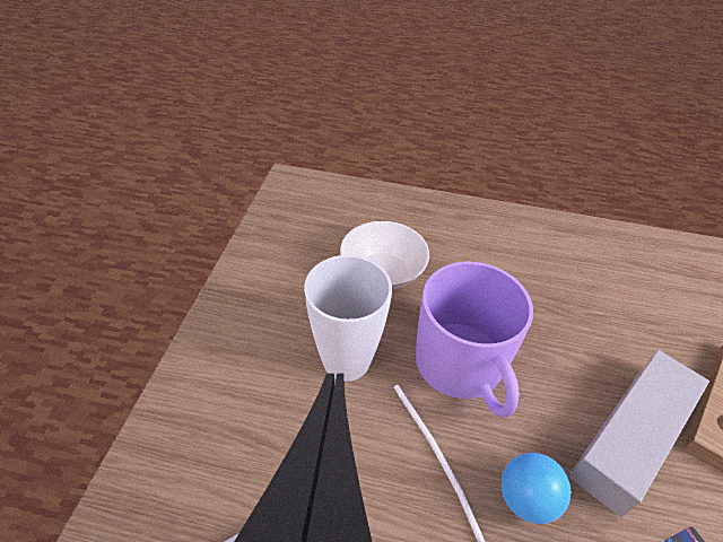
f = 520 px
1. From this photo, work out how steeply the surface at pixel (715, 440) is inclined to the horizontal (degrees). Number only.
0
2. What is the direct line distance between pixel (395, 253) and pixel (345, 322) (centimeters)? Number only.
21.5
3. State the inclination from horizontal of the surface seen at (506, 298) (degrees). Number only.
89
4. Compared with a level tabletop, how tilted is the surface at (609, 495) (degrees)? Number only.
90
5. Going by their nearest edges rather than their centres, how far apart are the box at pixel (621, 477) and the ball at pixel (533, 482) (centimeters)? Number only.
1.8
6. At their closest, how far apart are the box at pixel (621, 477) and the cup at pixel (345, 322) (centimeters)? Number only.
18.8
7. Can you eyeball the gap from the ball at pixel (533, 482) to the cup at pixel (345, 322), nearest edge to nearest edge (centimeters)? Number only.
14.2
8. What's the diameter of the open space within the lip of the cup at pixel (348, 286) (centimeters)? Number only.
6.7
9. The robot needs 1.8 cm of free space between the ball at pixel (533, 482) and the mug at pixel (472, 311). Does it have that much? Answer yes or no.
yes
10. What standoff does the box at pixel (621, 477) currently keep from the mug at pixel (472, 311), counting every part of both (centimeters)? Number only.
6.2
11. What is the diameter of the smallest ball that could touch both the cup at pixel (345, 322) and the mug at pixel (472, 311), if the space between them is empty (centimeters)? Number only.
2.9
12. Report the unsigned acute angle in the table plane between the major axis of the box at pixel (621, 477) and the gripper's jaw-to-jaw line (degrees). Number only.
47
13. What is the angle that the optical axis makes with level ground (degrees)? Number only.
48
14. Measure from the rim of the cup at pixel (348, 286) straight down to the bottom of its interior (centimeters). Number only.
11.0
